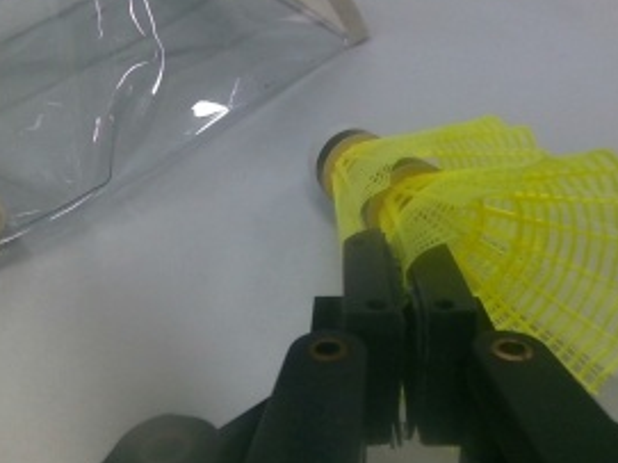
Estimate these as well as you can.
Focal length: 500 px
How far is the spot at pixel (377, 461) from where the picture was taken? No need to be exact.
around 13 centimetres
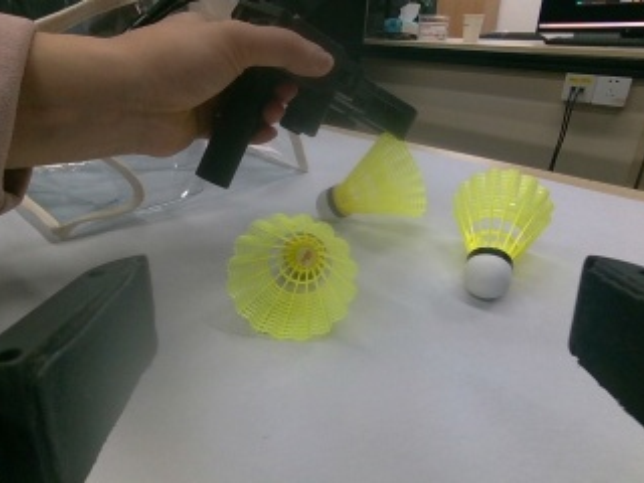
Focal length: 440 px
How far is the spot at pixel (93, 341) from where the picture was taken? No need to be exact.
around 7 centimetres
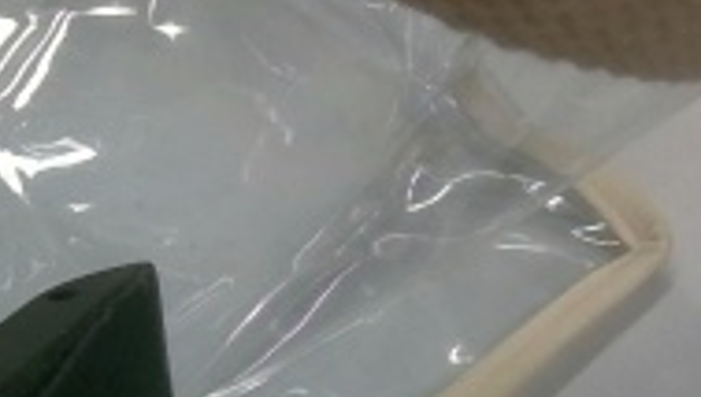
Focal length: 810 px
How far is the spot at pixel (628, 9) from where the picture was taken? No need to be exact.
around 5 centimetres
